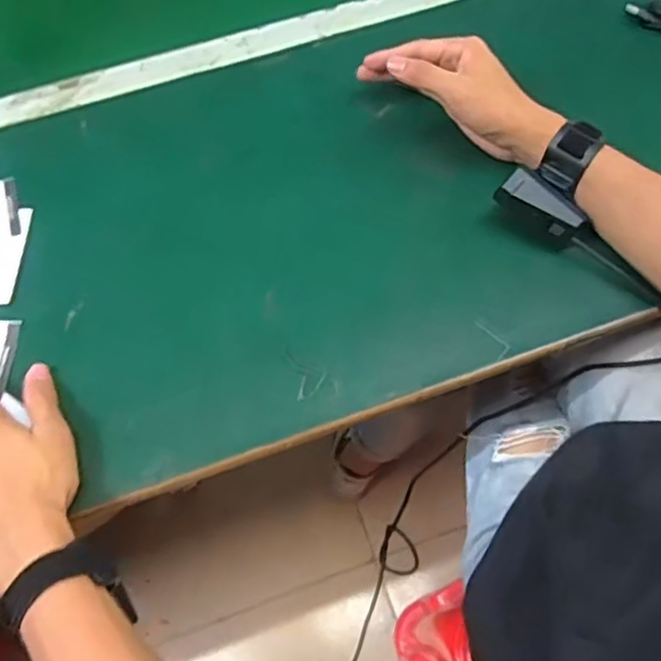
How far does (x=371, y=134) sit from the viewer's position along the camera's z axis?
0.599 metres

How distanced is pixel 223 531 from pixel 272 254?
0.699 metres

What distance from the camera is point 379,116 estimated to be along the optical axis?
60.0cm

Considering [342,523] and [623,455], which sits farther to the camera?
[342,523]

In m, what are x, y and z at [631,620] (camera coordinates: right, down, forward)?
(0.194, 0.186, 0.387)

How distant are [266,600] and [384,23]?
913 mm

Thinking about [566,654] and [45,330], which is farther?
[45,330]

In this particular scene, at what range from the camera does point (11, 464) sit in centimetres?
44.4

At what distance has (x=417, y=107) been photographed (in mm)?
587

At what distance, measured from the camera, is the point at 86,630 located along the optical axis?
36.6 centimetres

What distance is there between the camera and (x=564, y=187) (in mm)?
491

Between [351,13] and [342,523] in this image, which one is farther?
[342,523]

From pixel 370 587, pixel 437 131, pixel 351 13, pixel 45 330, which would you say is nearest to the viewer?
pixel 45 330

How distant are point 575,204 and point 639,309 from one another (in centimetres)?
9.6

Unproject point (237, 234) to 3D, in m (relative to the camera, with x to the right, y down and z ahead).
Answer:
(-0.082, -0.086, 0.587)

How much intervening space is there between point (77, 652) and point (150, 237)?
1.108 ft

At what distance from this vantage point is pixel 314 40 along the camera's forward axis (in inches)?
25.46

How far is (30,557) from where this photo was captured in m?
0.397

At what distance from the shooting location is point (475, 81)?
0.510 m

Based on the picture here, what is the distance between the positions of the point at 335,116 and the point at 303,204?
95 mm

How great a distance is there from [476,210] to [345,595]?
0.787 metres

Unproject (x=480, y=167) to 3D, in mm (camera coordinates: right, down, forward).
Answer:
(135, -144, 557)

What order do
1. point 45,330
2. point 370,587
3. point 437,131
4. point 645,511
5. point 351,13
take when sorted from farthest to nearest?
point 370,587
point 351,13
point 437,131
point 45,330
point 645,511
